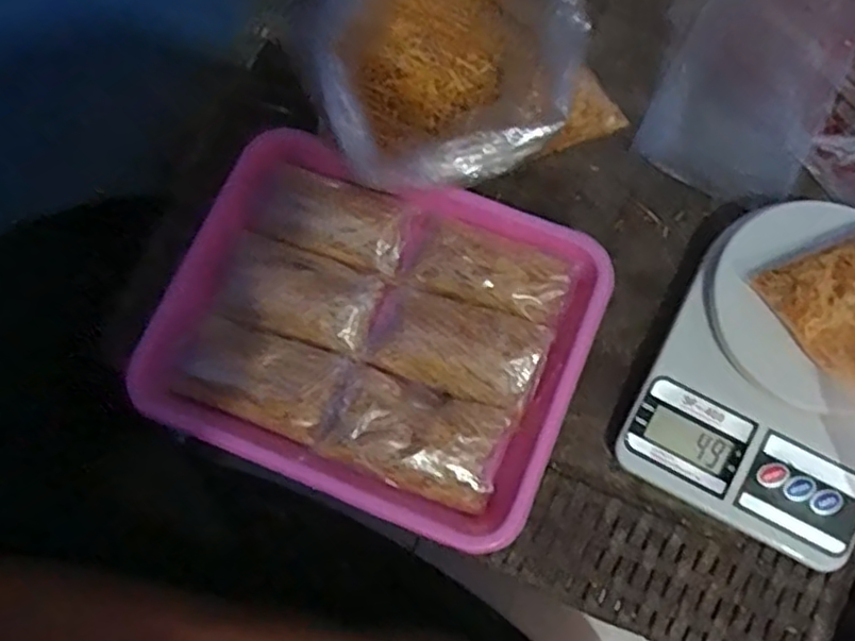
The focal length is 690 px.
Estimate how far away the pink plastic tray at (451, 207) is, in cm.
38.4
